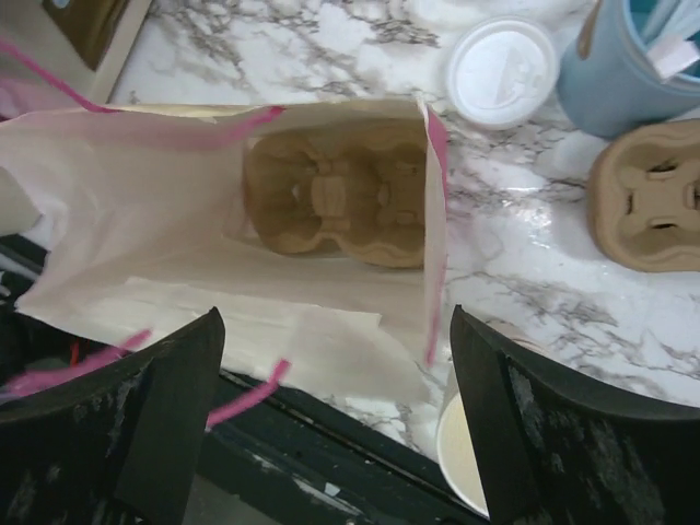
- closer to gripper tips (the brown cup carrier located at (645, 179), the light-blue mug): light-blue mug
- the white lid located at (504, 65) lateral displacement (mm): 141 to the right
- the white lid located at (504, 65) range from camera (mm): 371
